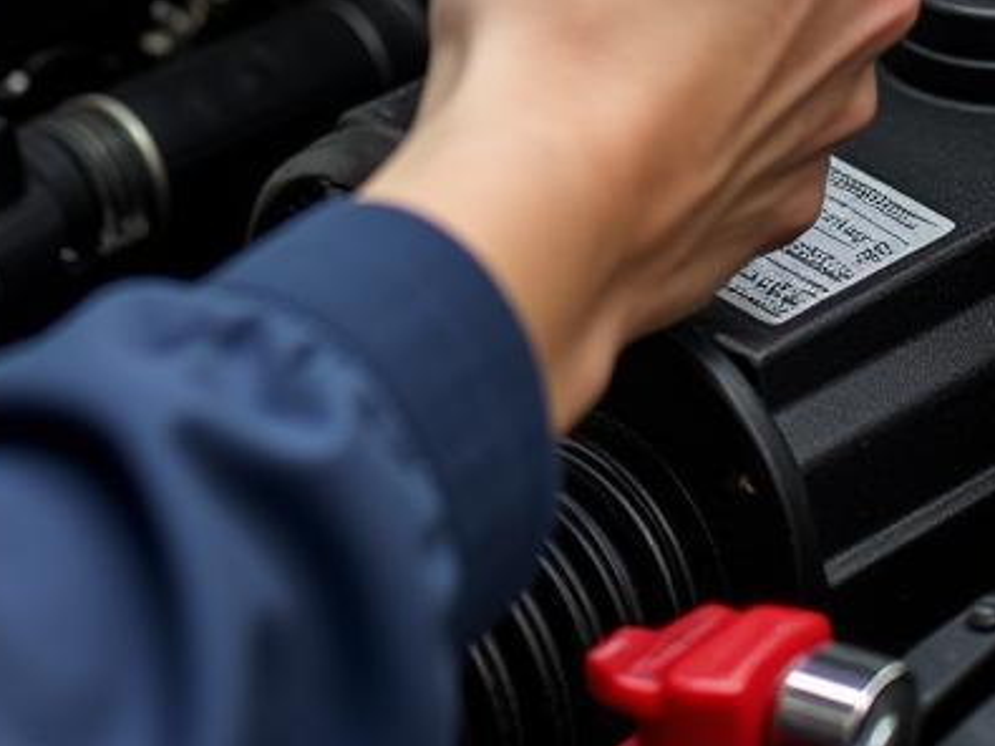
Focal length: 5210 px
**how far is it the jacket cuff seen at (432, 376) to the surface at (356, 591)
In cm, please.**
5.1

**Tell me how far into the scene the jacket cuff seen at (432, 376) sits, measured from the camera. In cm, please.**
108.8

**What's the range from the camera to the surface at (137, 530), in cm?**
106.1

